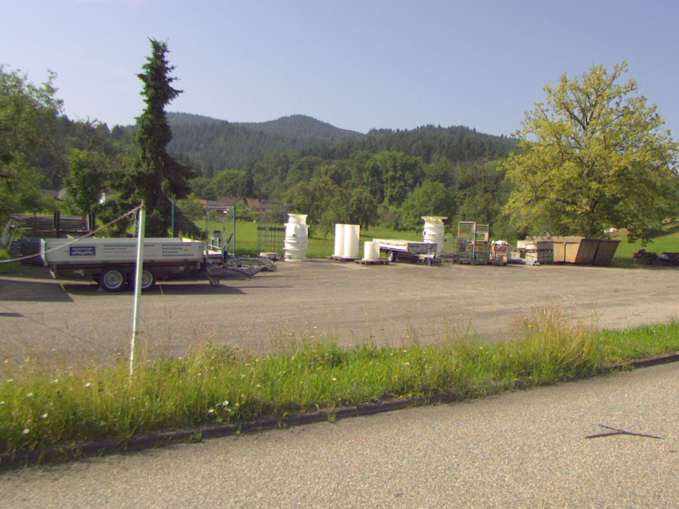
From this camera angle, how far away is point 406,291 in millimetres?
14035

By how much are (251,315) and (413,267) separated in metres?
12.2

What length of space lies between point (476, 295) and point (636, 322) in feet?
14.3

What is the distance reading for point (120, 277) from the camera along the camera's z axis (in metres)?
12.4

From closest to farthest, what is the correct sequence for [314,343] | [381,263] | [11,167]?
[314,343] → [381,263] → [11,167]

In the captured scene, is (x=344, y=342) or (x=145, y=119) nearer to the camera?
(x=344, y=342)

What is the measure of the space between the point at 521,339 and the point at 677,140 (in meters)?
27.3

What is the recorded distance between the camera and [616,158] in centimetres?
2876

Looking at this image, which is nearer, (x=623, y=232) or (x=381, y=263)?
(x=381, y=263)

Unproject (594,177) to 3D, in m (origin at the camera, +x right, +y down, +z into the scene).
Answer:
(14.14, -4.07, 32.59)

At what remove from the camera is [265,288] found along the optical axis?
1346cm

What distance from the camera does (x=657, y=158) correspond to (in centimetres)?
3284

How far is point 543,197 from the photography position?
30484 millimetres

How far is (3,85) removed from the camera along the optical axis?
3650 cm

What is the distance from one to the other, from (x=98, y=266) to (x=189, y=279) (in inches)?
107

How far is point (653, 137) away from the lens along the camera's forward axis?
31238 mm

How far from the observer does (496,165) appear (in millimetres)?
33058

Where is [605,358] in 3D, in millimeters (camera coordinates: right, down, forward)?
(3373, 1269, 7504)

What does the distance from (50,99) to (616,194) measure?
33.8 m

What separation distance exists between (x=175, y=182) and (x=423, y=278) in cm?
1285

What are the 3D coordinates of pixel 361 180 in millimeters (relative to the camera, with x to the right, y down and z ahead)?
(2237, -7048, 58652)

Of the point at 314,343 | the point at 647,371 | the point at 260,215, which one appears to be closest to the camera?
the point at 314,343
